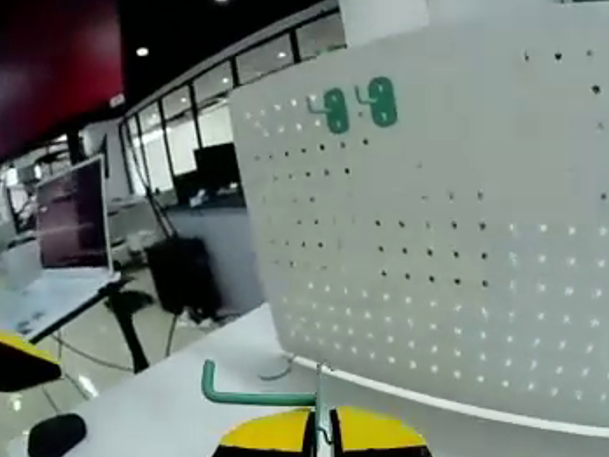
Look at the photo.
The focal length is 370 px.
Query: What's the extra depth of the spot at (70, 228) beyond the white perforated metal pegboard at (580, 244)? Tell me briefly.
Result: That's about 48.3 cm.
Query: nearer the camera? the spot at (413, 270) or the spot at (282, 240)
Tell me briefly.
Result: The spot at (413, 270) is closer to the camera.
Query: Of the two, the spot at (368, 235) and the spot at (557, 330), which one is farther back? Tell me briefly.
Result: It's the spot at (368, 235).
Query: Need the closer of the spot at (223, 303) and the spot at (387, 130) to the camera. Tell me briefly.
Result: The spot at (387, 130) is closer to the camera.
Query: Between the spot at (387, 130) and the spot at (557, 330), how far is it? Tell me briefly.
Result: I get 23.1 cm.
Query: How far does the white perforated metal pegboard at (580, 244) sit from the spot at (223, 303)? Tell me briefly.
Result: About 257.6 cm, straight-line.
